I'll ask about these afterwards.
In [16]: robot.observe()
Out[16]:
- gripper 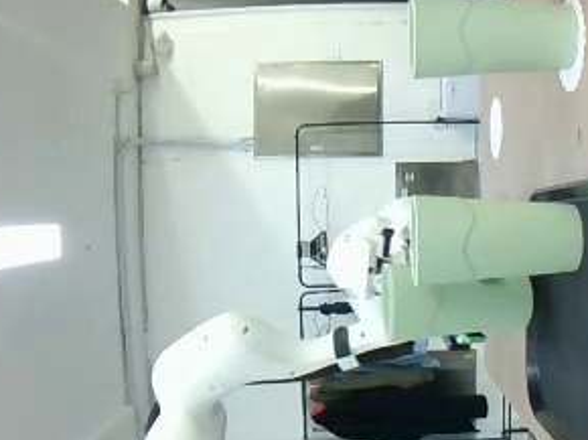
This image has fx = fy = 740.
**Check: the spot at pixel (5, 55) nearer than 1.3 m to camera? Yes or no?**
No.

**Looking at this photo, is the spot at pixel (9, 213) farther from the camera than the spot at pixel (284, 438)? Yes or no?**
No.

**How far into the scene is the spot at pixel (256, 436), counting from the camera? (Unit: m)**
The spot at pixel (256, 436) sits about 4.45 m away.

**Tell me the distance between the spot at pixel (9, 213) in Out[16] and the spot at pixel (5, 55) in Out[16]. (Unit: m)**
Close to 0.67 m.

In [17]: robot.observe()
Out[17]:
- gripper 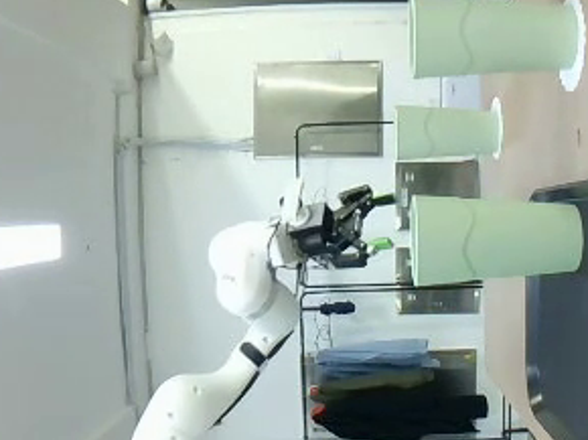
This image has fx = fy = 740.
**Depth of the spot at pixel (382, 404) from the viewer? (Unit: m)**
About 4.28 m from the camera.

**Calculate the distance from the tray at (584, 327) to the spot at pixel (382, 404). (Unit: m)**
3.80 m or so.

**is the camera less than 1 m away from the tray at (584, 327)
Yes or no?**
Yes.

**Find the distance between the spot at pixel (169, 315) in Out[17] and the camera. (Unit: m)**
4.53 m, roughly.

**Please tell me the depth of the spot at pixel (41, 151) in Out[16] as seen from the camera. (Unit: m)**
Somewhere near 3.34 m.

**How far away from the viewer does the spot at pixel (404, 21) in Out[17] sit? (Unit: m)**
That's 4.34 m.

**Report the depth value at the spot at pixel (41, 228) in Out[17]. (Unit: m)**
I'd say 3.36 m.

